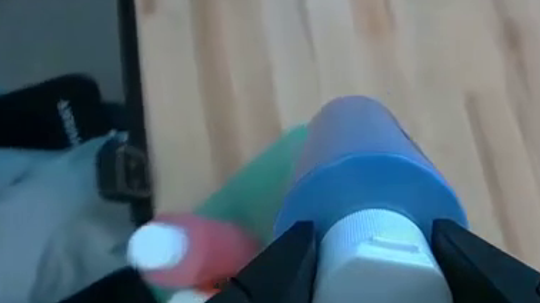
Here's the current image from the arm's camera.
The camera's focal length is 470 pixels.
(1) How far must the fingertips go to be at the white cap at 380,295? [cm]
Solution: 2.3 cm.
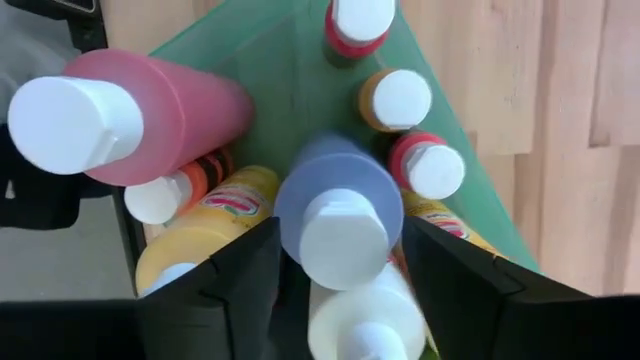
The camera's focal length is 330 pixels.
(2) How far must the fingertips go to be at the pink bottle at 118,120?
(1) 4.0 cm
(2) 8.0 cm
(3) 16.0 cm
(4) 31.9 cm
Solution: 2
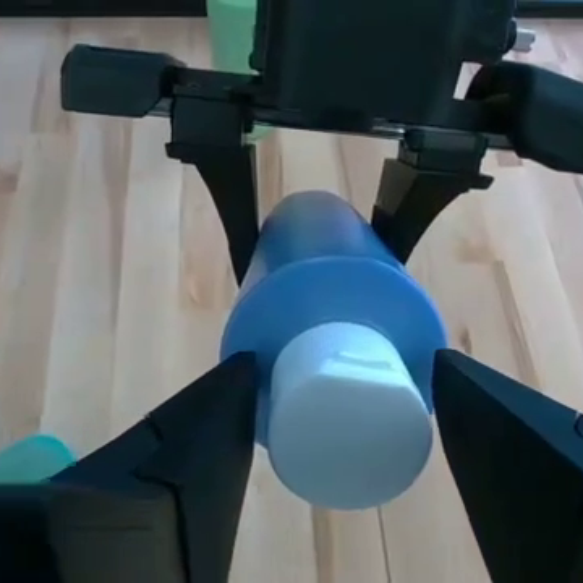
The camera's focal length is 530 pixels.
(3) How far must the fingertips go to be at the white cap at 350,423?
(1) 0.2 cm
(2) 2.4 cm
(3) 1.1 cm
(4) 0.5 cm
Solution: 2
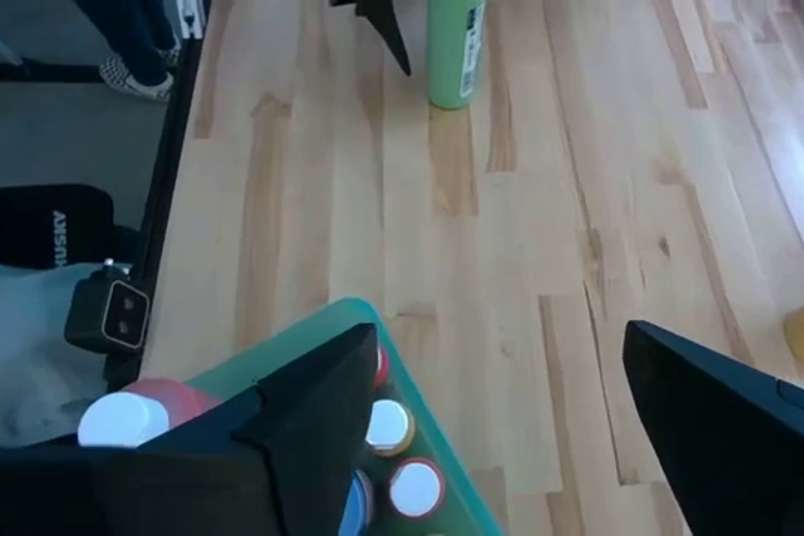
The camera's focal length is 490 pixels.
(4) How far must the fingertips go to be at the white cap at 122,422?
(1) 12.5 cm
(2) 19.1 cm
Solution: 2
